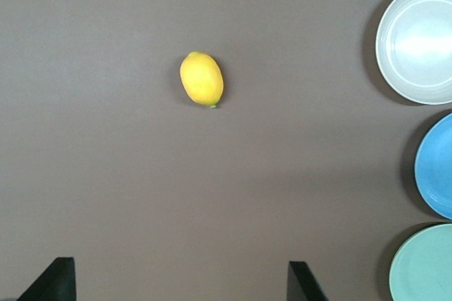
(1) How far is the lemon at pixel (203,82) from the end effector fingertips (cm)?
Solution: 41.3 cm
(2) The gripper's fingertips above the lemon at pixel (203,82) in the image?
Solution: no
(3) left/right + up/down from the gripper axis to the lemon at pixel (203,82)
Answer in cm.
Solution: 0.7 cm right, then 11.9 cm up
